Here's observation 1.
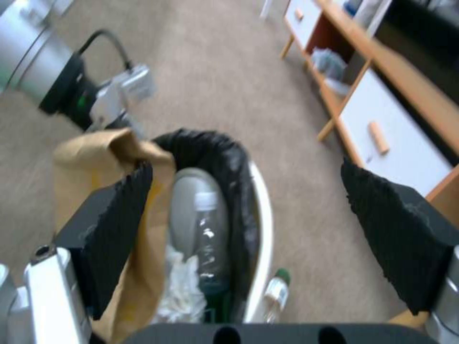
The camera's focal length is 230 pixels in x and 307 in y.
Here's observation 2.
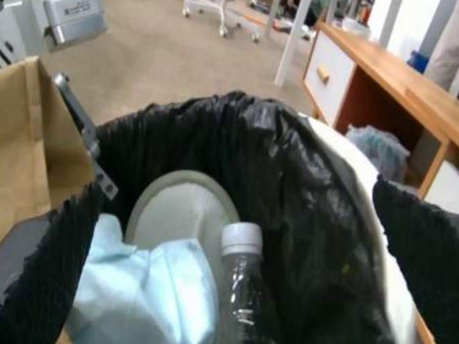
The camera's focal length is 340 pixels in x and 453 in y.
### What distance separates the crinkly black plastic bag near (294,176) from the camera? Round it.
8 in.

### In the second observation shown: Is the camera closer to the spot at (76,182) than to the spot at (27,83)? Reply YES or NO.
NO.

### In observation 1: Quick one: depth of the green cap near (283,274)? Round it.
24 in.

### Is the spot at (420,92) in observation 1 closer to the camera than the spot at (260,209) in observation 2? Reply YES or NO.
NO.

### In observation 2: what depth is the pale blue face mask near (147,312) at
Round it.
7 in.

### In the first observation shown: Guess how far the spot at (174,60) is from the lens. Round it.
44 in.

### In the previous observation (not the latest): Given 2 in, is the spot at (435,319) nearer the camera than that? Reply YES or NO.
NO.

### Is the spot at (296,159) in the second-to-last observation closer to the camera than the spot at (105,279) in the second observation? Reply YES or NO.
NO.

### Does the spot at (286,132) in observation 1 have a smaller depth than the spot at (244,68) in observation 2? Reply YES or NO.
YES.

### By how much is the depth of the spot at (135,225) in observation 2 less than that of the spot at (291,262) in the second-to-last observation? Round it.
16 in.

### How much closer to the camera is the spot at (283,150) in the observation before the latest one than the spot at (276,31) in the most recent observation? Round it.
105 in.

